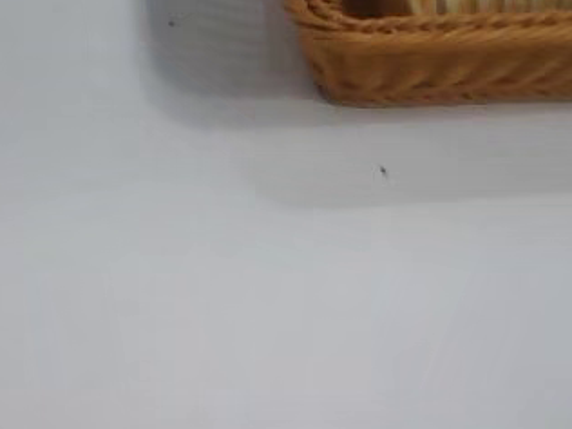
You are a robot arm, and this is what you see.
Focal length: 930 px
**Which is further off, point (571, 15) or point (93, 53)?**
Point (93, 53).

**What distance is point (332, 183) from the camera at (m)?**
0.420 m.

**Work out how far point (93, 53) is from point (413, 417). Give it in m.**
0.232 m.

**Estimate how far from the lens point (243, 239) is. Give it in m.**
0.397 m.

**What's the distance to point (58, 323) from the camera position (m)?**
0.365 m.

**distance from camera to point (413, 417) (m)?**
0.357 m.

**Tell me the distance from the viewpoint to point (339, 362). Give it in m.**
0.367 m.

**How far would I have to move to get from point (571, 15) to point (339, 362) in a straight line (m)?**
0.169 m.

